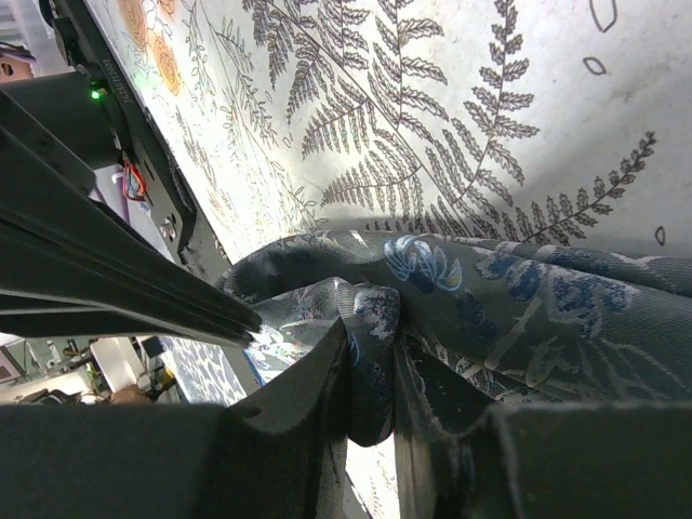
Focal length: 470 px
So how far away from us is the point at (371, 427) in this picture?

4.6 in.

So how far away from us is the point at (579, 186) in this picture?

3.4 in.

Where along the depth axis is the point at (577, 367), counting from the camera?

3.4 in.

From this vantage point, how far off is the point at (613, 249)?

3.3 in.

How far away does the point at (203, 351) sit from the point where this was shot?

17.9 in.

What's the length of the vector from the point at (577, 367) to the point at (579, 186)?

1.4 in.

At what distance from the camera does the point at (474, 88) appear?

3.8 in.

